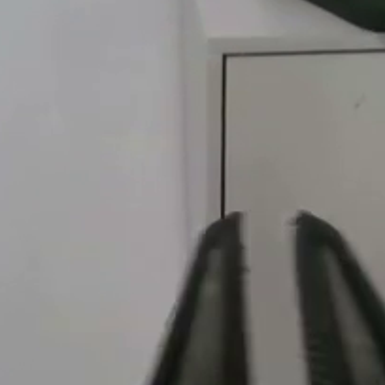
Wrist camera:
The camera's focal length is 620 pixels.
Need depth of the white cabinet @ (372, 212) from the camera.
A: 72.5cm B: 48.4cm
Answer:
B
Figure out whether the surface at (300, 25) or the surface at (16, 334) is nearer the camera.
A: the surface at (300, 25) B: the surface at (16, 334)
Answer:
A
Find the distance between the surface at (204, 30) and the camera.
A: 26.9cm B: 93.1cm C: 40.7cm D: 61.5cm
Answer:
C
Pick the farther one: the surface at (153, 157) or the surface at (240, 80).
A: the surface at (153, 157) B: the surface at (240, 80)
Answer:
A
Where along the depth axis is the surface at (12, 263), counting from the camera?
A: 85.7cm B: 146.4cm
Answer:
A
